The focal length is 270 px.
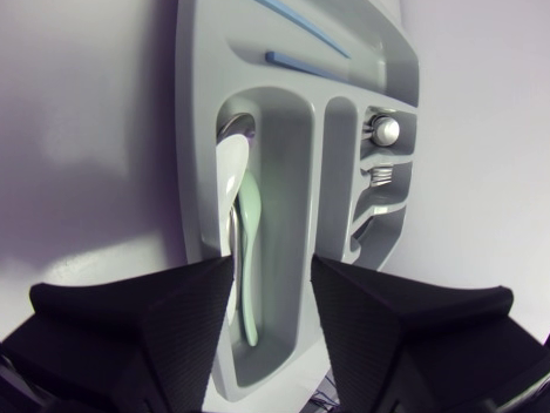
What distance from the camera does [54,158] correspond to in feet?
0.231

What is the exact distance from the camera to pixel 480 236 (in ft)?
1.655

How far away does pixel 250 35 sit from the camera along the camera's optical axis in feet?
0.421

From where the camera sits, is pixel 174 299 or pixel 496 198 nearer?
pixel 174 299

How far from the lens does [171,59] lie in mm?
98

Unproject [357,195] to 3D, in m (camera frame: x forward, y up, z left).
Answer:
(0.191, 0.008, -0.061)

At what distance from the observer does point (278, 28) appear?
0.145 meters

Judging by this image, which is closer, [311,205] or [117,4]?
[117,4]

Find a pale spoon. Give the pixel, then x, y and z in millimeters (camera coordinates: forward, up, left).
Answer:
[242, 205], at (148, 0, 18)

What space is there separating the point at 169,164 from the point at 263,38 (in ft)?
0.310

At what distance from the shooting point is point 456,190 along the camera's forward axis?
0.511 metres

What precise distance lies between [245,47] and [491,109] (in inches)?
21.65

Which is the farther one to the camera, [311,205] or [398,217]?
[398,217]

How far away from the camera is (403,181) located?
361mm

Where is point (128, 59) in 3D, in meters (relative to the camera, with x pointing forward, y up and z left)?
(0.082, 0.058, 0.059)

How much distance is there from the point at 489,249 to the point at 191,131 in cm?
70.7

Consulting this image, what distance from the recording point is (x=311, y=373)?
402 mm

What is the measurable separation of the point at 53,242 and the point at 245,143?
0.095 meters
